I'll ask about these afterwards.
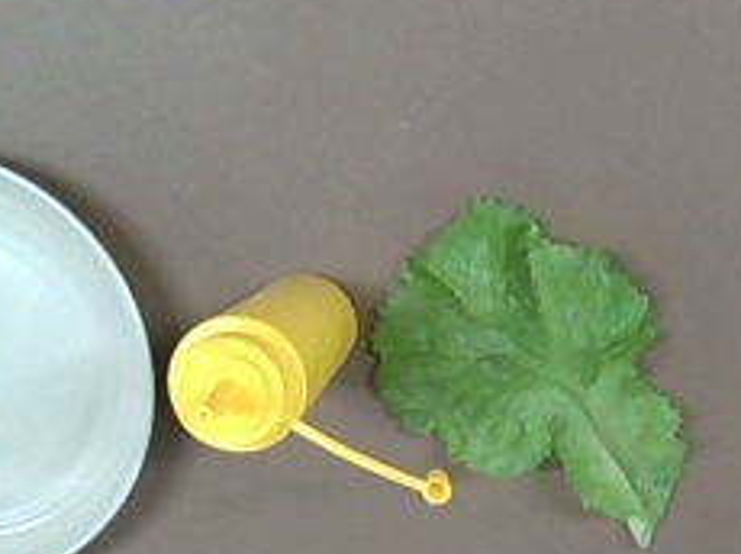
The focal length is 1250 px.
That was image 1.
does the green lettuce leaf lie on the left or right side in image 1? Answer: Right.
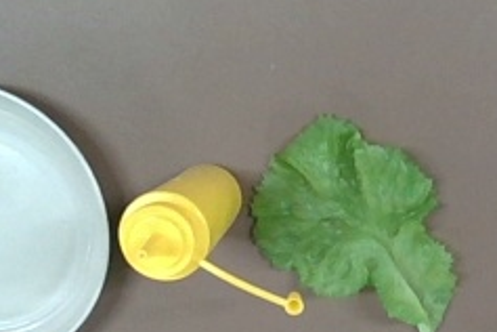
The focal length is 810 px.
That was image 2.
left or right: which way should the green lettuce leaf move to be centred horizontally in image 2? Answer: Left.
